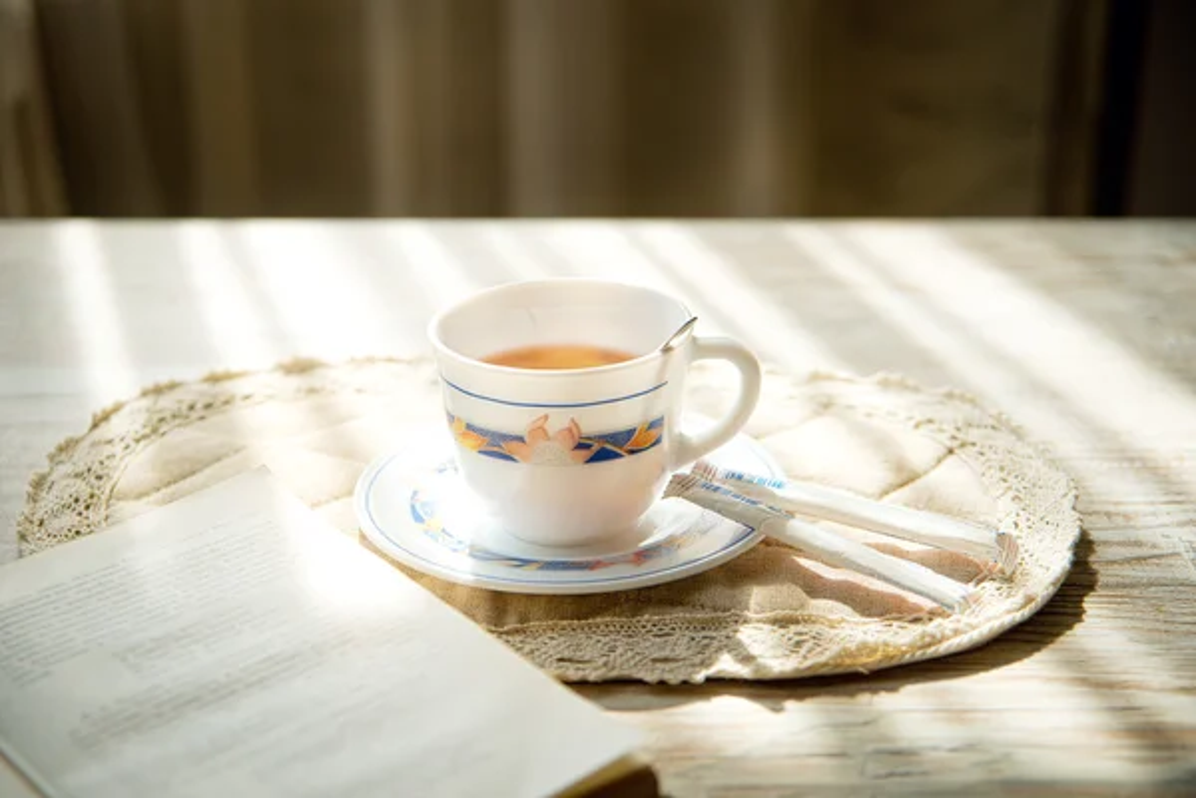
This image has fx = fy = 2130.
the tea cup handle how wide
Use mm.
28 mm
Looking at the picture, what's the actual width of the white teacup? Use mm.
90 mm
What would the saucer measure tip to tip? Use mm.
139 mm
